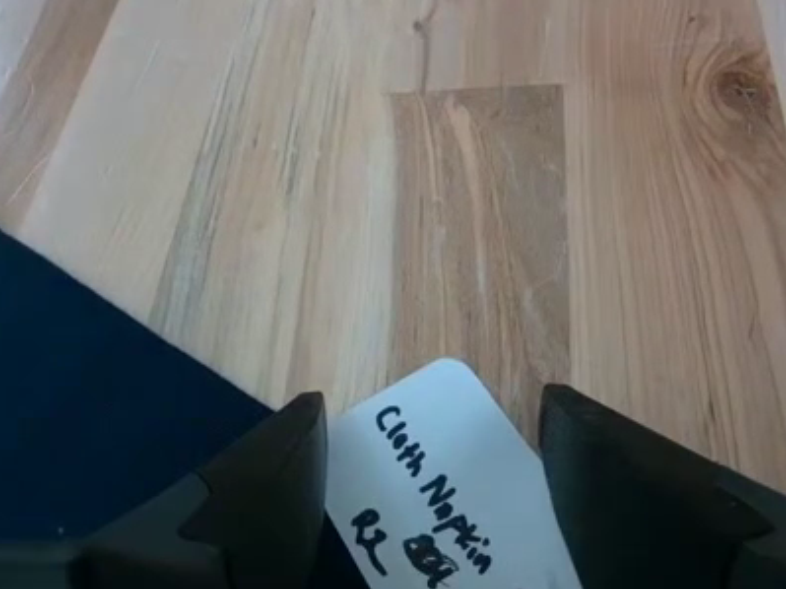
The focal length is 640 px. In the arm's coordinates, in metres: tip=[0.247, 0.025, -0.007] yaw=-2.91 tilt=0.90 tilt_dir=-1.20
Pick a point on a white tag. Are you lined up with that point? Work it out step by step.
White tag: at (436, 483)
Spot straight below the gripper: (431, 423)
Offset right in the image ≈ 0.000 m
Offset up in the image ≈ -0.011 m
Image right, in the arm's axes = (cos(yaw), sin(yaw)) = (cos(-2.91), sin(-2.91)) = (-0.973, -0.230)
Image up, in the arm's axes = (-sin(yaw), cos(yaw)) = (0.230, -0.973)
Move = offset right * image right + offset up * image up = 0.000 * (-0.973, -0.230) + (-0.011) * (0.230, -0.973) = (-0.003, 0.011) m
New position = tip + move = (0.247, 0.025) + (-0.003, 0.011) = (0.244, 0.036) m
Length of the move = sqrt((-0.003)^2 + 0.011^2) = 0.011 m
Lined up (within 0.02 m)? 0.011 < 0.02, so yes
